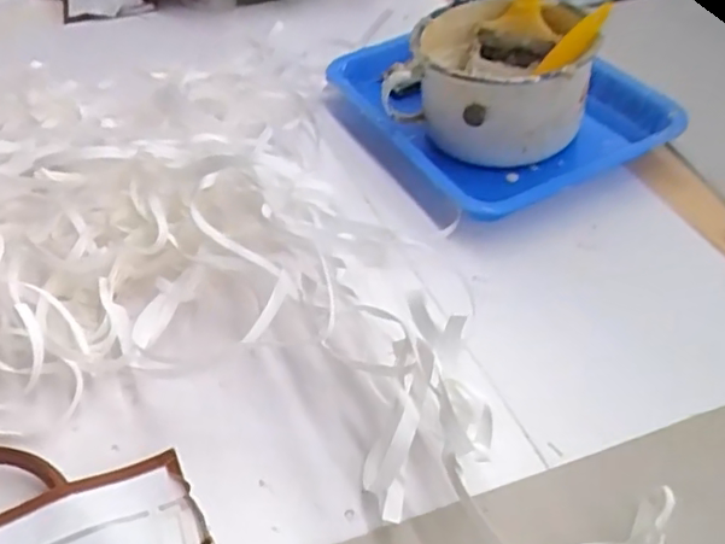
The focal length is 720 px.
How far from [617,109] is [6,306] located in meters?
0.513

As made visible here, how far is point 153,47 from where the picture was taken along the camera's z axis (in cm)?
92.2

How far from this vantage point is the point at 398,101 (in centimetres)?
68.4

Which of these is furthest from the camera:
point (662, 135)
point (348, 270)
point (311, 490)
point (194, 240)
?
point (662, 135)

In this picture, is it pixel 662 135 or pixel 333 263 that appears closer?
pixel 333 263

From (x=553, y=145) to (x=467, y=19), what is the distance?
13.3 cm

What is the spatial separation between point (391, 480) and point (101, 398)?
0.212m

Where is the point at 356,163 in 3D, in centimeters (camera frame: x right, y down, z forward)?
(-0.6, -9.6, 64.2)

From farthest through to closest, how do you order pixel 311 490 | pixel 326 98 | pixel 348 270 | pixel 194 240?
pixel 326 98 → pixel 194 240 → pixel 348 270 → pixel 311 490

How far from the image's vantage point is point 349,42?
73.0 centimetres

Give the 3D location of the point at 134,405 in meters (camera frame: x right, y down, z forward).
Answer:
(-0.150, 0.088, 0.470)

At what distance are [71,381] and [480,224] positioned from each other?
1.014 ft

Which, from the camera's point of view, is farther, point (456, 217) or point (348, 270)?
point (456, 217)

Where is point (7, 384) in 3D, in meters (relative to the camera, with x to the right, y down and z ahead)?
(-0.242, 0.076, 0.484)

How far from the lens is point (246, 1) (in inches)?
33.82

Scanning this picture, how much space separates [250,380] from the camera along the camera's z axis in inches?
18.33

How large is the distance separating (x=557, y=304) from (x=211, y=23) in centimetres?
58.3

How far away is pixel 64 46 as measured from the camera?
94.5 cm

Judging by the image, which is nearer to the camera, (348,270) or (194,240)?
(348,270)

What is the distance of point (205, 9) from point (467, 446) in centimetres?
71.0

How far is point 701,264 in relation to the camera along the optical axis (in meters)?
0.517

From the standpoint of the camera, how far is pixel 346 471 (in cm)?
41.9

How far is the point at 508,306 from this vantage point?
0.527 m
